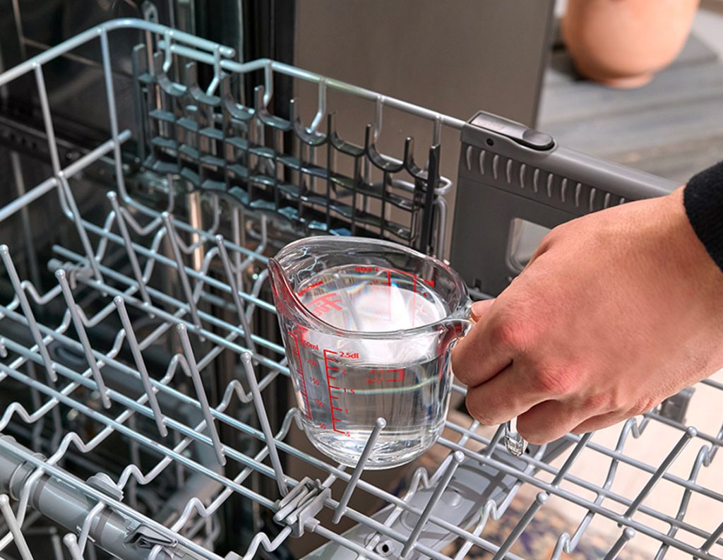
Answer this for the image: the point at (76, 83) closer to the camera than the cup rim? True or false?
False.

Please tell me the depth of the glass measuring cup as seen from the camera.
Close to 60.9cm.

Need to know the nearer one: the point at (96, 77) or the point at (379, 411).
That would be the point at (379, 411).

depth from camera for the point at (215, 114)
Depth: 78.5cm.

